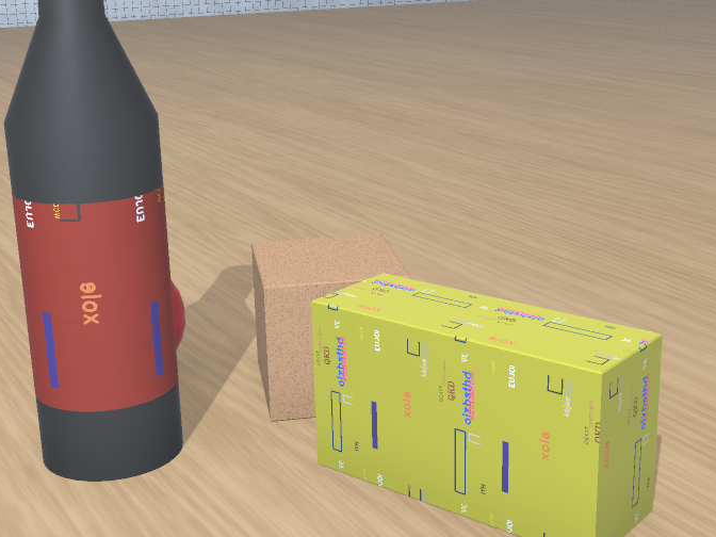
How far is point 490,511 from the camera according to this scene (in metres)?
0.543

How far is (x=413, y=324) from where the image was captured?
548 millimetres

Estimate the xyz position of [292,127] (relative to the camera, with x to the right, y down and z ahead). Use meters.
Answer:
(-0.093, -0.201, 1.625)

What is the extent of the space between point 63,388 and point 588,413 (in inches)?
10.65

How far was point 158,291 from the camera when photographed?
596mm

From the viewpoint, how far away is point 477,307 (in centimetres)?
57.0

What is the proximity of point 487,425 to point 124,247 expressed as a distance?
0.201 metres

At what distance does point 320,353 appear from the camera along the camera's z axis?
592 millimetres

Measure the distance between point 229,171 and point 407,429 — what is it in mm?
825

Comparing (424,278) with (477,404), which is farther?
(424,278)

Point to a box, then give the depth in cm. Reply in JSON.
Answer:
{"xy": [488, 406], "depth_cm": 52.9}

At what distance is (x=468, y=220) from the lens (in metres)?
1.104

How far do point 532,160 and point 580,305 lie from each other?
0.541 m

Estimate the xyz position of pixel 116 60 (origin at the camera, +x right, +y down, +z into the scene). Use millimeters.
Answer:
(-119, -103, 566)

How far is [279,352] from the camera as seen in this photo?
65.7cm

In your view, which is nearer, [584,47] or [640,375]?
[640,375]

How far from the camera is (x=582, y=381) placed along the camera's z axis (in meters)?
0.492

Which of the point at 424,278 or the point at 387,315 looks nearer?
the point at 387,315
